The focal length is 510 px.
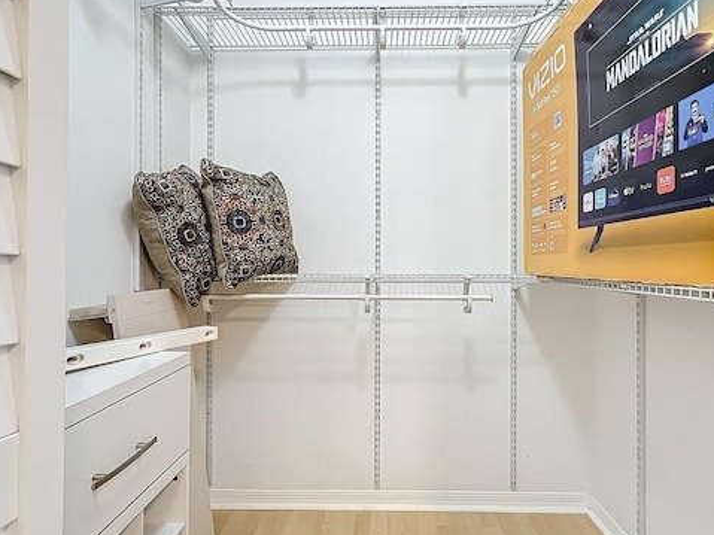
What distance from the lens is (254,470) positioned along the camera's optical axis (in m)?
2.30

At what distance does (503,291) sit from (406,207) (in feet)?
1.88

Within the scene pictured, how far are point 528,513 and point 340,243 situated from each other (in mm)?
1434

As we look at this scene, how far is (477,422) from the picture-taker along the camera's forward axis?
2251 mm

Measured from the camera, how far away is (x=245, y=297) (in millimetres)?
2128

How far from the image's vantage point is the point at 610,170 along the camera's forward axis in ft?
4.22

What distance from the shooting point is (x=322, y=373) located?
2.29 m

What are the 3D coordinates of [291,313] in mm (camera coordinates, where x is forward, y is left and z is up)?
(2299, 291, -207)

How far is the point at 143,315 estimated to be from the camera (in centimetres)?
177

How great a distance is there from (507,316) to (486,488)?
0.76 m

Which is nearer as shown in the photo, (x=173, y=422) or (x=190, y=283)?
(x=173, y=422)

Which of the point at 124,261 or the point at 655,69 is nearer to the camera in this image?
the point at 655,69

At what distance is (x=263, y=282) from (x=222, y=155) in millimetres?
604

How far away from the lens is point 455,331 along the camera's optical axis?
2.26 m

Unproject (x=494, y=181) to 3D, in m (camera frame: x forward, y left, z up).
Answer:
(2.25, -0.61, 0.38)

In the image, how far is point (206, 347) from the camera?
229cm

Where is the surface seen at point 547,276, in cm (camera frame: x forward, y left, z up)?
(184, -70, -3)

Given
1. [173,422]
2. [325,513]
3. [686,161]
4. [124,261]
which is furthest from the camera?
[325,513]

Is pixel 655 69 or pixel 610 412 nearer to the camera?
pixel 655 69

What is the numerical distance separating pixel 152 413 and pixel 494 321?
1.50 metres

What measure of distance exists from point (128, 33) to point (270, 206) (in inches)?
31.8

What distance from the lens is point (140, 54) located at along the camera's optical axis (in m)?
1.99

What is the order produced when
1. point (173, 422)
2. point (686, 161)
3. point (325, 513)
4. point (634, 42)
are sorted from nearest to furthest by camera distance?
point (686, 161)
point (634, 42)
point (173, 422)
point (325, 513)
